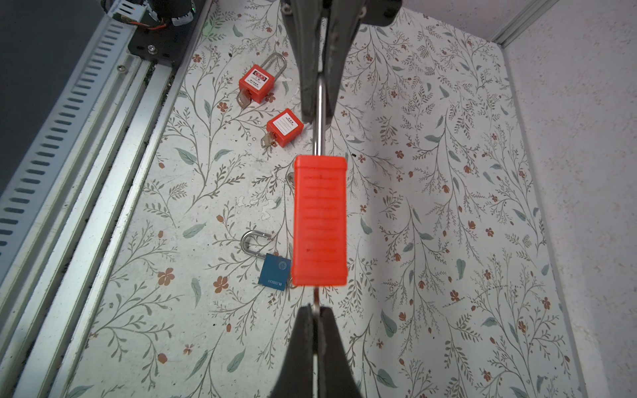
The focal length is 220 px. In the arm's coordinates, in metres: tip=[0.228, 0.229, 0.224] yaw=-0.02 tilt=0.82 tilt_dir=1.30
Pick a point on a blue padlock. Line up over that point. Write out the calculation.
Blue padlock: at (275, 270)
Going straight down, the gripper lands at: (272, 287)
Gap right in the image ≈ 0.003 m
Gap up in the image ≈ 0.019 m
Image right, in the arm's axes = (cos(yaw), sin(yaw)) = (cos(-0.02), sin(-0.02)) = (1.000, -0.020)
Image up, in the arm's axes = (-sin(yaw), cos(yaw)) = (0.020, 1.000)
Move = gap right × image right + gap up × image up = 0.003 × (1.000, -0.020) + 0.019 × (0.020, 1.000) = (0.003, 0.019) m
Target = tip + move = (0.228, 0.229) + (0.003, 0.019) = (0.231, 0.248) m
Length of the move = √(0.003² + 0.019²) = 0.019 m
Lined up to begin with (within 0.02 m)? 0.019 < 0.02, so yes
